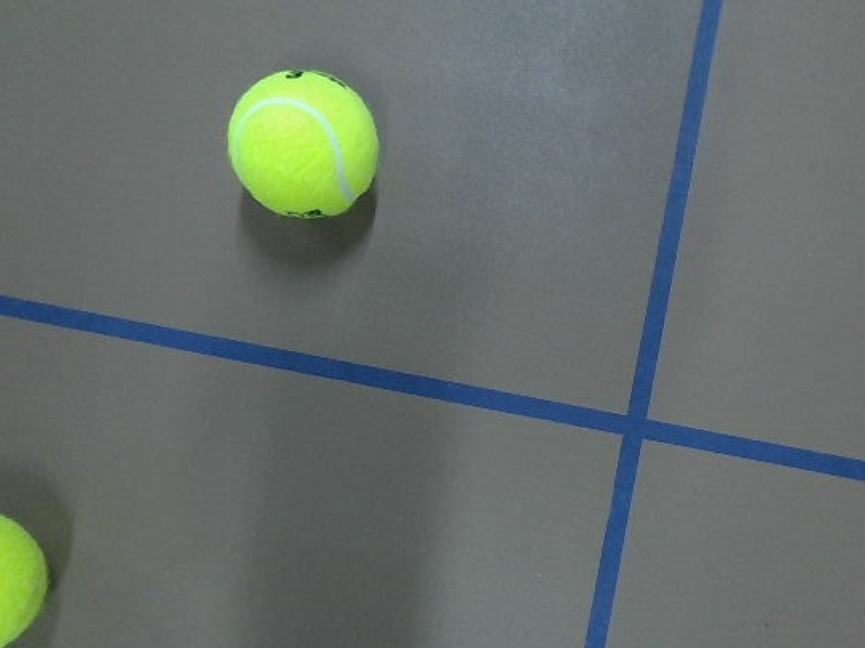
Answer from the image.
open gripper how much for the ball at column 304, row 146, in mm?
Close to 67 millimeters.
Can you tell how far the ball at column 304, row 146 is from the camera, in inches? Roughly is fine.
The camera is 13 inches from the ball at column 304, row 146.
